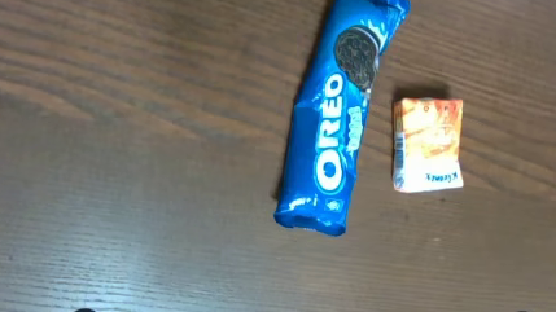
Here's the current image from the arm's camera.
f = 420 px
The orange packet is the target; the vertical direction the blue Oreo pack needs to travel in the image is down.
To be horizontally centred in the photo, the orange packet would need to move left.
